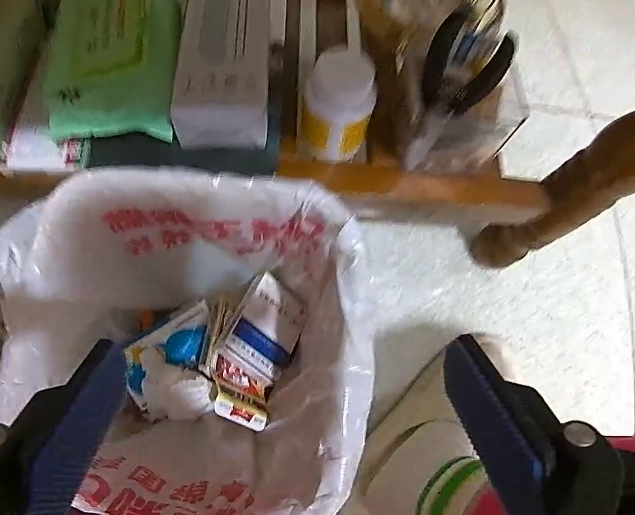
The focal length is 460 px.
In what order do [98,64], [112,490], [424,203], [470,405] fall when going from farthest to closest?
1. [424,203]
2. [98,64]
3. [112,490]
4. [470,405]

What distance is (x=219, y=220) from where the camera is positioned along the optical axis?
1.032 ft

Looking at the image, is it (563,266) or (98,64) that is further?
(563,266)

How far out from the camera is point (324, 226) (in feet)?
0.965

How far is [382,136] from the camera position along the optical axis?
0.359m

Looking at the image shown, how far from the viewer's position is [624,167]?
0.900ft

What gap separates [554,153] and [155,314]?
1.845 ft

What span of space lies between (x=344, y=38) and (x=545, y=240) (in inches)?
10.70

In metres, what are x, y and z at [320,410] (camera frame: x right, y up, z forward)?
(0.003, -0.096, 0.276)

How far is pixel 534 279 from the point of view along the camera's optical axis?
528 millimetres

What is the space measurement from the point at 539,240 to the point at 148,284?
37.6 centimetres

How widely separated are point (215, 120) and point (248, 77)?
0.036 metres

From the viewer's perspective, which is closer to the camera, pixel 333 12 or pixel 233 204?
pixel 233 204

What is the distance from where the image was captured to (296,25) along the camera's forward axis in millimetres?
384

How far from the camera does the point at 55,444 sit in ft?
0.244

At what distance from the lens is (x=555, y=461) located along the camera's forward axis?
74 millimetres

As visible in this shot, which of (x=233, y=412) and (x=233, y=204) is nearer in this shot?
(x=233, y=204)

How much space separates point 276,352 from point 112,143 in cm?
22.1

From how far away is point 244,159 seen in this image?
1.058 feet

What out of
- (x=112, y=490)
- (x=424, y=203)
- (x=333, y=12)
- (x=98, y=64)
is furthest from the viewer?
(x=333, y=12)

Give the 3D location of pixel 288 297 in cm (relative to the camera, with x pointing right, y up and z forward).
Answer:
(-2.6, -3.7, 41.6)

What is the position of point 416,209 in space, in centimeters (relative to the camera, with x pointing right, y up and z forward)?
(8.2, 3.9, 37.1)

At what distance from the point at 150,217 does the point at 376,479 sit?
29.3cm
